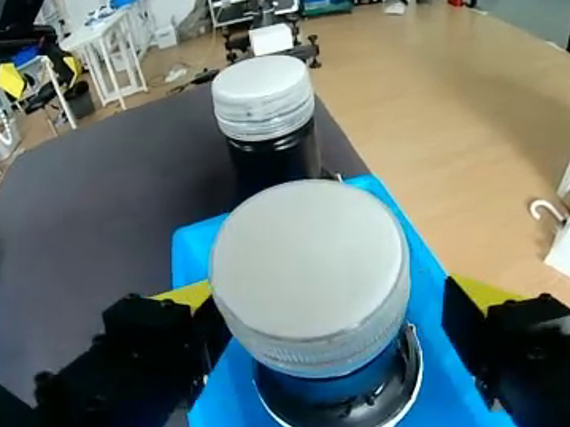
Need the closer of point (492, 191) and point (526, 10) to the camera.
A. point (526, 10) B. point (492, 191)
B
distance camera point (181, 107)
A. 2.8 ft B. 1.8 ft
B
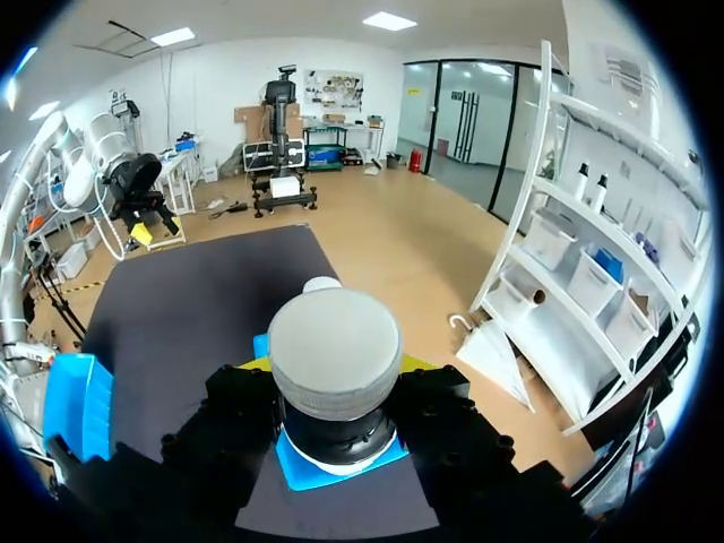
Need the closer of point (393, 155) and point (356, 260) to the camera.
A. point (356, 260) B. point (393, 155)
A
distance camera point (445, 352)
A. 2.0 ft B. 4.2 ft
B
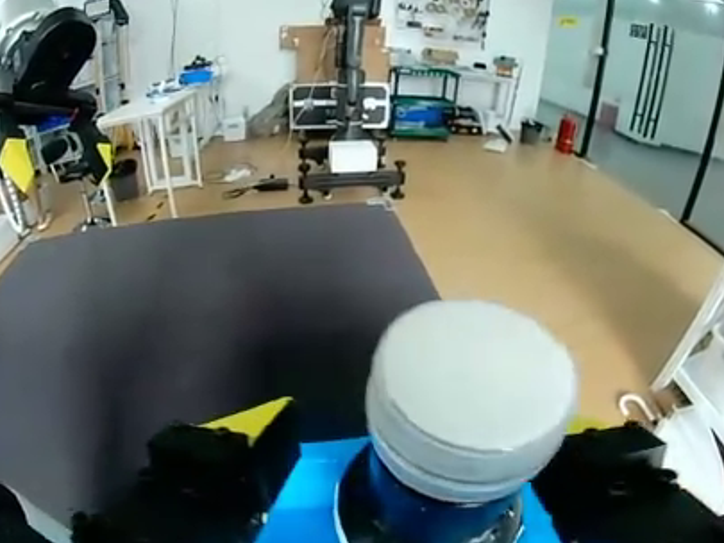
Need the closer of point (723, 315) and point (503, 275) to the camera.
A. point (503, 275) B. point (723, 315)
B
distance camera point (435, 259)
A. 29.8 ft B. 13.6 ft C. 6.2 ft
C
